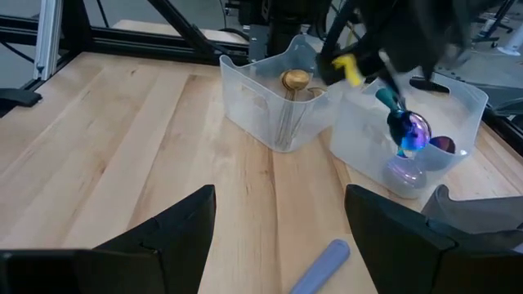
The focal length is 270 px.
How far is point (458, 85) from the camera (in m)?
0.368
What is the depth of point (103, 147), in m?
0.305
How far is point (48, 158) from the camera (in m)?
0.283
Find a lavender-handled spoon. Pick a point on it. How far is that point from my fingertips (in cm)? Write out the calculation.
Where the fingertips would meet: at (285, 193), depth ≈ 10.9 cm
Lavender-handled spoon: at (321, 268), depth ≈ 22.7 cm
Forward = object depth − fingertip depth = 22.7 − 10.9 = 11.8 cm
Right of the fingertips ≈ 4.3 cm
Down from the fingertips ≈ 8.5 cm
Straight-line distance = √(forward² + right² + down²) = √(11.8² + 4.3² + 8.5²) = 15.2 cm
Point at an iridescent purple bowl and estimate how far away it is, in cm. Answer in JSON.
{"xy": [406, 126], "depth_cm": 26.1}
